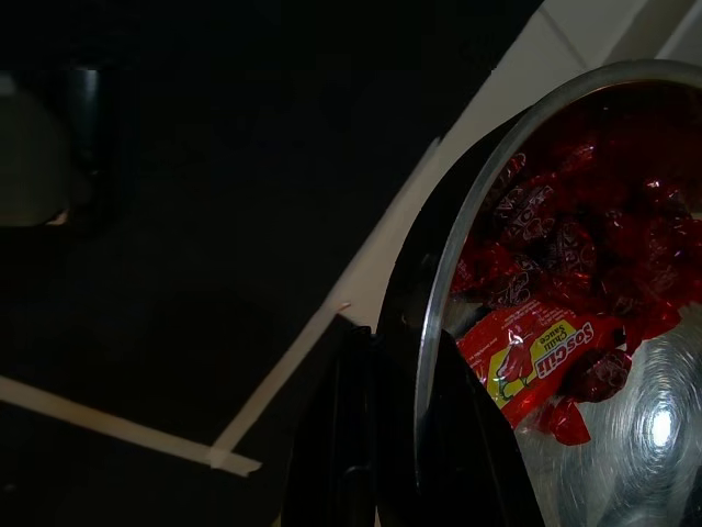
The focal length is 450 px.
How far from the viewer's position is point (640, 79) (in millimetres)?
108

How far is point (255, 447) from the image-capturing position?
26.04 inches

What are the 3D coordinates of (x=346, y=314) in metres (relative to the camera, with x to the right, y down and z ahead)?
(-0.008, 0.084, 0.665)

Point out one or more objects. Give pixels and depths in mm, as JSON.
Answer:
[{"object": "steel bowl", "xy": [439, 286], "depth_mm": 85}, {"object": "red sachet", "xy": [527, 356], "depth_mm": 148}]

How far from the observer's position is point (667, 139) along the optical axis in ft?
0.45

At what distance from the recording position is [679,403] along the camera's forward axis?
0.590ft

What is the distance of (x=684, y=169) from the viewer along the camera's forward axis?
15.3cm

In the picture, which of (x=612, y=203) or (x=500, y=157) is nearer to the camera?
(x=500, y=157)

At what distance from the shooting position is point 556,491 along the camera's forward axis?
162 millimetres

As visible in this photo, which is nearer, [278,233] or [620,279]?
[620,279]

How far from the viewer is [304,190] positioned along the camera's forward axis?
23.92 inches

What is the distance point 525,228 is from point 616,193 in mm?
43

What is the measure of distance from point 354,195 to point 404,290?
54.9cm

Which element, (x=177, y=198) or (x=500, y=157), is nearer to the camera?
(x=500, y=157)

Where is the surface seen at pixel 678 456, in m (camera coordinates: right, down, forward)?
(0.132, 0.080, 0.179)

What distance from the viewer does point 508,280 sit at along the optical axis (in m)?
0.13

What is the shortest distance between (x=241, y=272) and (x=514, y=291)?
20.19 inches

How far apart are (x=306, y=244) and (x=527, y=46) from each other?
1.446ft
